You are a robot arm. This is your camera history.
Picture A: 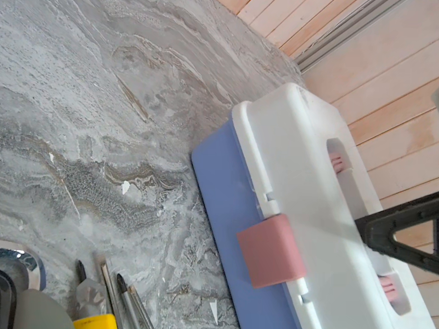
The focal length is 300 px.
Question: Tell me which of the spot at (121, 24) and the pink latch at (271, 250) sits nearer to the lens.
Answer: pink latch at (271, 250)

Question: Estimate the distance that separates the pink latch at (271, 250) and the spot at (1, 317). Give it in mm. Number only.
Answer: 194

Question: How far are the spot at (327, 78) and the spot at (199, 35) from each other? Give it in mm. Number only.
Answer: 512

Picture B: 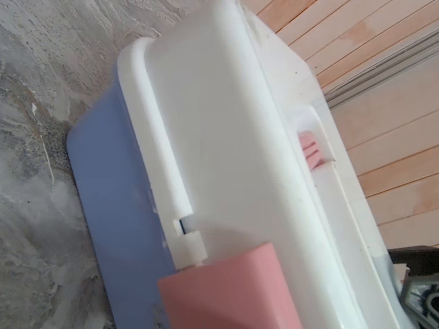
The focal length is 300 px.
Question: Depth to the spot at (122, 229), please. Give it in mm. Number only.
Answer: 158

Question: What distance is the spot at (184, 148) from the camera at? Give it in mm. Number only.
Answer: 134

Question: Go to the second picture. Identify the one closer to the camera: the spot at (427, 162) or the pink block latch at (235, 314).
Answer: pink block latch at (235, 314)

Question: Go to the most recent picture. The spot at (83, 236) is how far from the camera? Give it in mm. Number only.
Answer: 175

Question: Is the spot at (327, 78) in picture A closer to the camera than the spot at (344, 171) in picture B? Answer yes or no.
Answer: no

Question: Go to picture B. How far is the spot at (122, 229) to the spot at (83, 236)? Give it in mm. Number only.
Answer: 35

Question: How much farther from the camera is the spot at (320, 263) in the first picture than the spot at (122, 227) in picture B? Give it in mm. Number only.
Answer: 86

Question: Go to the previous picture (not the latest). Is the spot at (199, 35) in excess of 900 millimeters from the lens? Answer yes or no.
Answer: no

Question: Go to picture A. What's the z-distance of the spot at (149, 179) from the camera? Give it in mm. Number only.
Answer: 278

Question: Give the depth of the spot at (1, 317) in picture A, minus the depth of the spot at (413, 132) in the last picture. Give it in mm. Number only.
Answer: -613

